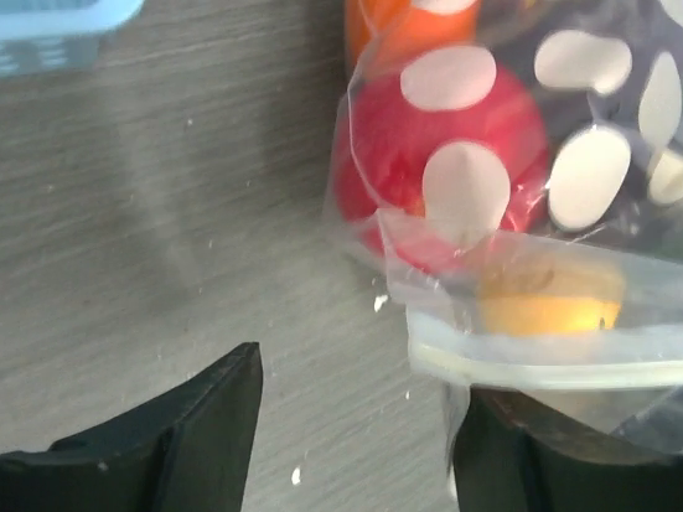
1. Which way must you shift to be aligned with the blue perforated basket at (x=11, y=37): left or right?
A) left
B) right
A
